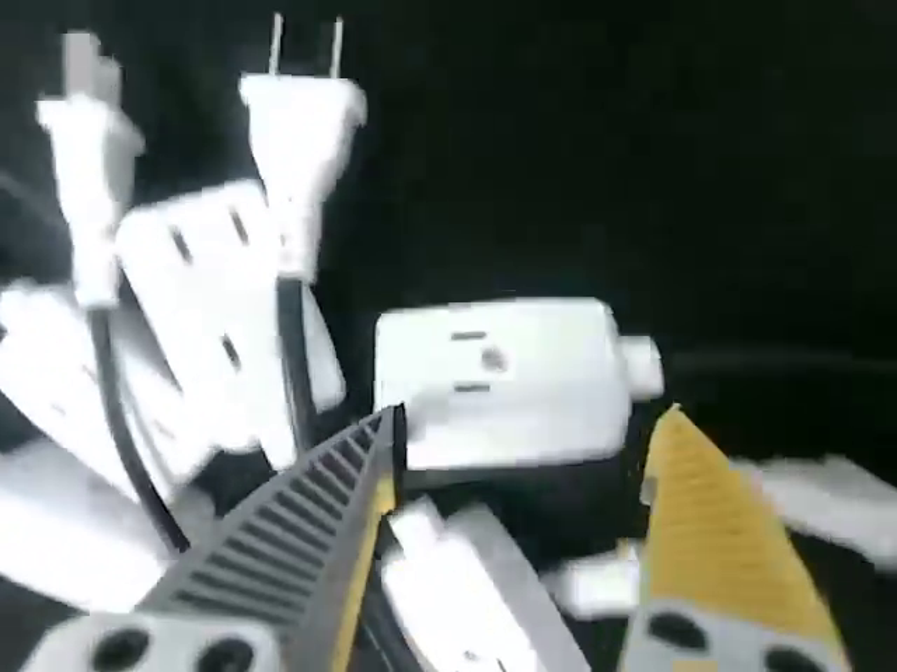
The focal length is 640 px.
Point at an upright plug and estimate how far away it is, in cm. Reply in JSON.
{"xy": [302, 119], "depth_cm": 12.5}
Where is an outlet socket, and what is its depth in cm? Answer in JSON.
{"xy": [491, 381], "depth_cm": 12.4}
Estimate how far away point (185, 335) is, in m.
0.127
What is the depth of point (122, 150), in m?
0.130
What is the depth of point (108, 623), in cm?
7.0
